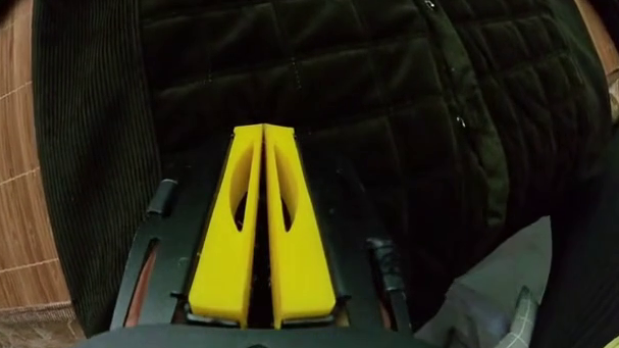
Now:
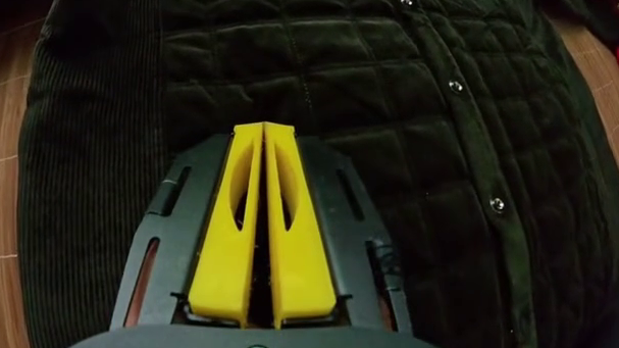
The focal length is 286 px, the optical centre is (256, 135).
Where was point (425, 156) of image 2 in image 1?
out of view
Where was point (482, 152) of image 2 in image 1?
out of view
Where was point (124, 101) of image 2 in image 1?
out of view
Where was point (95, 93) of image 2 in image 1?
out of view
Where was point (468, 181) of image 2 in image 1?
out of view
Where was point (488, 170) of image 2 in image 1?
out of view
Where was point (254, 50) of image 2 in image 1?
out of view
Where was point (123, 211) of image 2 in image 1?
[114, 11]
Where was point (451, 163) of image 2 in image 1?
out of view
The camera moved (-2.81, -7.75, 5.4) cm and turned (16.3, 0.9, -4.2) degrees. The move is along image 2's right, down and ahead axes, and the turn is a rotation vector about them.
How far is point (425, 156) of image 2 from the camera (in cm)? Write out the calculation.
In image 1: out of view, so can't triangulate
Depth by eye ≈ 15.6 cm
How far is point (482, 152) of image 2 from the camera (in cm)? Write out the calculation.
In image 1: out of view, so can't triangulate
Depth by eye ≈ 15.9 cm
